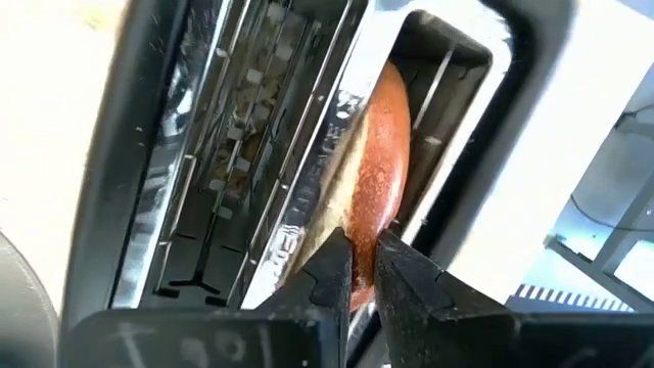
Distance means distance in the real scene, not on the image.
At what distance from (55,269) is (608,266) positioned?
154.4cm

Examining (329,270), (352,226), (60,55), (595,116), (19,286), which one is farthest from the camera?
(595,116)

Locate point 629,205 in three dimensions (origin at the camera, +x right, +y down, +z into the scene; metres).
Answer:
(1.169, 0.081, 1.291)

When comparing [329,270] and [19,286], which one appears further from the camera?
[19,286]

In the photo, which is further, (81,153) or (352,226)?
(81,153)

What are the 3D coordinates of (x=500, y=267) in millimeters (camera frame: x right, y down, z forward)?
(180, 88, 354)

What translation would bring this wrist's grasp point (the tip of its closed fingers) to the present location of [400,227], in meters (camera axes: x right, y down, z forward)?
(0.013, -0.004, 0.004)

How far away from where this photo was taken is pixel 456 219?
0.119 meters

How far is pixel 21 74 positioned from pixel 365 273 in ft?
0.815

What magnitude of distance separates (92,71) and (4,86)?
5.2 cm

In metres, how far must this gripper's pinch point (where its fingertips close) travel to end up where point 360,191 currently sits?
0.021

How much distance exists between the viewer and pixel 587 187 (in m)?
1.225

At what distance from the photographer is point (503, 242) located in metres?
0.337

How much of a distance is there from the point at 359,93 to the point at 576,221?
4.918 ft

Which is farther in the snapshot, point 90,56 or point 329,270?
point 90,56

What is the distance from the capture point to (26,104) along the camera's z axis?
21.3cm

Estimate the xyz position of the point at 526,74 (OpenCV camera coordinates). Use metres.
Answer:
(0.059, -0.033, 0.099)

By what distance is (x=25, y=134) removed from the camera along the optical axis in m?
0.220

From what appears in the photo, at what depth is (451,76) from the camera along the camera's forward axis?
0.106 meters

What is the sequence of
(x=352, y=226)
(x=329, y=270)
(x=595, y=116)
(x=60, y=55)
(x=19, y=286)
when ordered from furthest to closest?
1. (x=595, y=116)
2. (x=19, y=286)
3. (x=60, y=55)
4. (x=352, y=226)
5. (x=329, y=270)

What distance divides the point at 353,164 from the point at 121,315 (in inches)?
2.75

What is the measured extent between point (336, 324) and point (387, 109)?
6.0 centimetres

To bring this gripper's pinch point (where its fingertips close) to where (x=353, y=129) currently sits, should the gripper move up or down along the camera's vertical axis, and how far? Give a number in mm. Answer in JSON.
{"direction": "up", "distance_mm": 34}

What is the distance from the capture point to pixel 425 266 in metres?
0.076

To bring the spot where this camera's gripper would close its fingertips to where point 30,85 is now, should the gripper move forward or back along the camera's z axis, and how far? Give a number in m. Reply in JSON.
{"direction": "forward", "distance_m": 0.100}

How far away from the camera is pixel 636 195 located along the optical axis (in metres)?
1.276

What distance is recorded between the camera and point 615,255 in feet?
3.971
